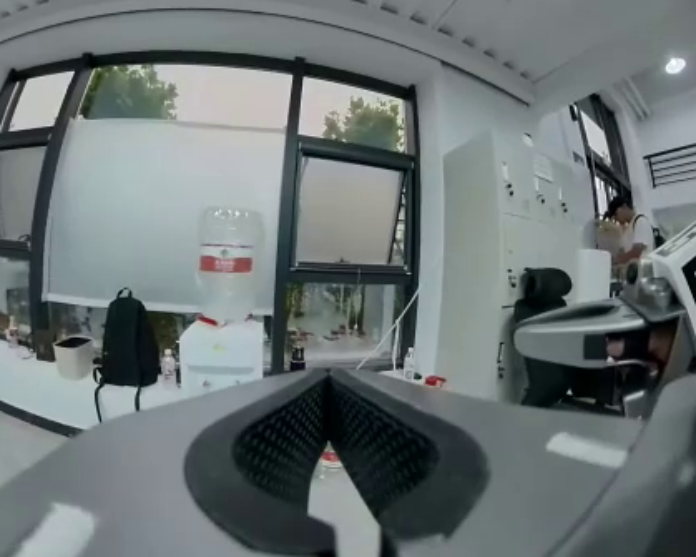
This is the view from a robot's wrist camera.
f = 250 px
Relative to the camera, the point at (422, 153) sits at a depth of 1.67 metres.
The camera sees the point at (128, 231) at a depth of 1.22 metres.
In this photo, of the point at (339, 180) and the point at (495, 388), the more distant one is the point at (339, 180).
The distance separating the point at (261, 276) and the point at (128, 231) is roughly 0.91 metres.
